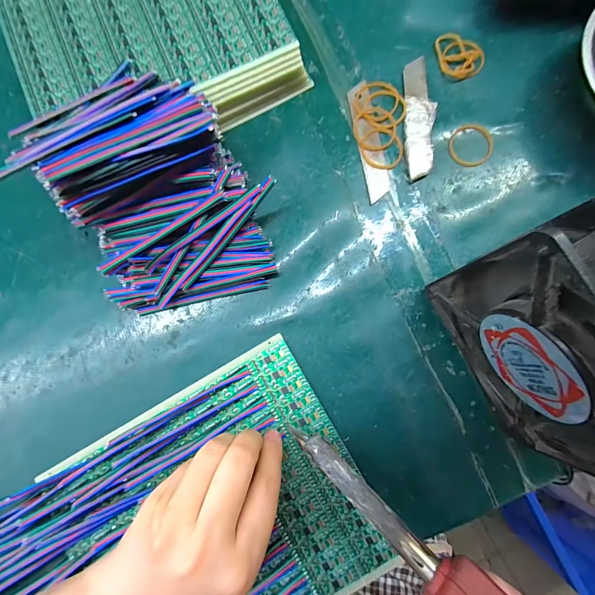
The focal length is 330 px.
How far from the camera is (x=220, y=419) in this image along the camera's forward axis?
0.226 m

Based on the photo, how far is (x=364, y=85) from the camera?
0.841ft

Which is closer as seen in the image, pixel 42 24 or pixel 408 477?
pixel 408 477

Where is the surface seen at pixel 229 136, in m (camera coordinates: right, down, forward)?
(-0.054, -0.128, 0.258)

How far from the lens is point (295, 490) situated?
217 millimetres

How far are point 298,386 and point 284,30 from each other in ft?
0.832

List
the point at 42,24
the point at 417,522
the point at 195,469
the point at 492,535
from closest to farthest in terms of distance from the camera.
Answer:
the point at 195,469 < the point at 417,522 < the point at 42,24 < the point at 492,535

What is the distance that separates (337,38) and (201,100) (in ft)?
0.472

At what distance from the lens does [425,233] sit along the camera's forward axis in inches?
9.46

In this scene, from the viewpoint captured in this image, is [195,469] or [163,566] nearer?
[163,566]

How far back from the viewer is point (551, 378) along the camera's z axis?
0.501 feet

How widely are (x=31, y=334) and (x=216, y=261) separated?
149mm

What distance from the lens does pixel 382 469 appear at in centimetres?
21.9

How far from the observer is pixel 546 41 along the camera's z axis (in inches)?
10.02

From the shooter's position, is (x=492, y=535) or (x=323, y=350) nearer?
(x=323, y=350)

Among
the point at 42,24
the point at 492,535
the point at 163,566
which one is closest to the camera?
the point at 163,566

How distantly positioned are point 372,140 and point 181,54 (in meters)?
0.153

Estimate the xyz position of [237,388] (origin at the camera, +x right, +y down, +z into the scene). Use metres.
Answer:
(-0.042, 0.063, 0.227)

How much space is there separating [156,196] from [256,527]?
0.200 metres

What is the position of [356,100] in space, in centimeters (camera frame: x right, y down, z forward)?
(4.6, -15.4, 25.4)

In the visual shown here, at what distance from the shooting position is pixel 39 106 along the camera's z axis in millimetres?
235

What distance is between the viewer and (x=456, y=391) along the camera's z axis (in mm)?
223

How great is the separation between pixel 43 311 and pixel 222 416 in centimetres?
15.6
